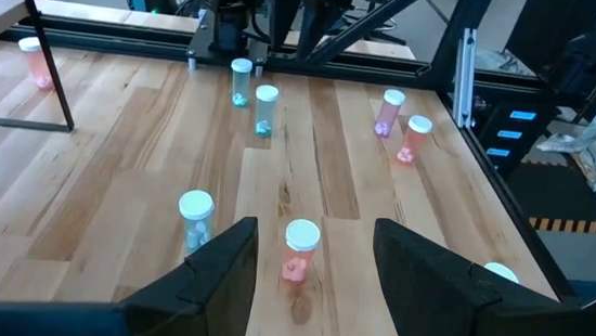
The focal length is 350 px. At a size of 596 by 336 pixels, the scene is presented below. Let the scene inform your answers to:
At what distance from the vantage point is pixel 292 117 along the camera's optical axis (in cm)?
49.2

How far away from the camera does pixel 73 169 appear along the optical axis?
0.36m

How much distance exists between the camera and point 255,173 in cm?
40.0

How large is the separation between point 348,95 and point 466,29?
204 mm

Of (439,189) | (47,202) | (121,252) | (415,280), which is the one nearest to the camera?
(415,280)

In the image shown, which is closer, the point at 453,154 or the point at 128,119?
the point at 128,119

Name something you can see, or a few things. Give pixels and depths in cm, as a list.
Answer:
- pink bottle [300, 249]: 26.8 cm

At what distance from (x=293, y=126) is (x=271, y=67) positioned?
0.486 ft

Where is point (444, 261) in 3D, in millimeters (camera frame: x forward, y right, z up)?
(76, 32, -20)

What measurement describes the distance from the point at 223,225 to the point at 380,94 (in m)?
0.36

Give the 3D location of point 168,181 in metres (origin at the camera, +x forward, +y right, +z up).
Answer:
(0.372, -0.139, -0.015)

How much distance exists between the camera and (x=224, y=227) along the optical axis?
34.0cm

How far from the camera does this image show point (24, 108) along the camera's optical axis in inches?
16.69

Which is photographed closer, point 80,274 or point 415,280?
point 415,280

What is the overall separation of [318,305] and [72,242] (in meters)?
0.22

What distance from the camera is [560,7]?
2387 mm

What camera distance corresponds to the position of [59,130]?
1.323 ft

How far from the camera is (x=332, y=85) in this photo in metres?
0.58
